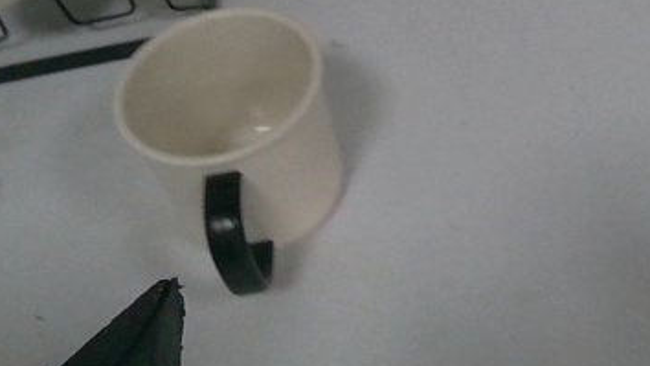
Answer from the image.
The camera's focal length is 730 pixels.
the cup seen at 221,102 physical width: 3.2 inches
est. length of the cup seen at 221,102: 4.7 inches
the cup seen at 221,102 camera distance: 15.6 inches
